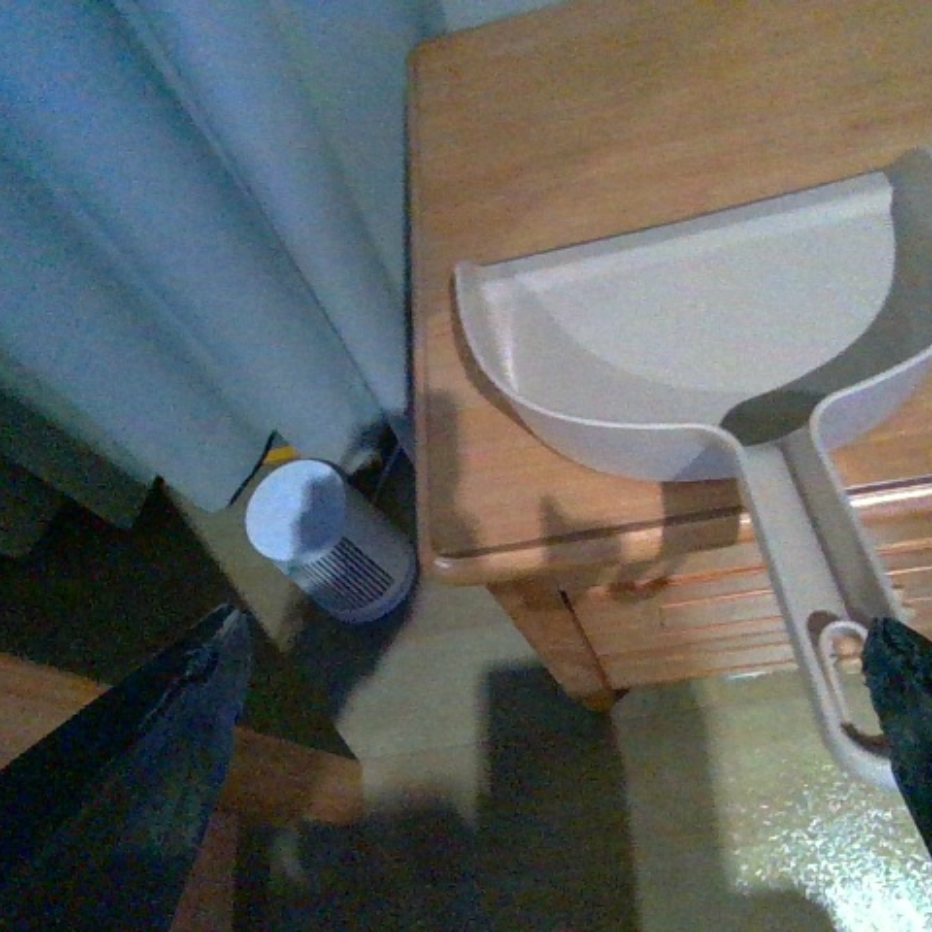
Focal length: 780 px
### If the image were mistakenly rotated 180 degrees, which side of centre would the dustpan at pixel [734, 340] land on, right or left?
Left.

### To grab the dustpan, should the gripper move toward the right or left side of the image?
Right.

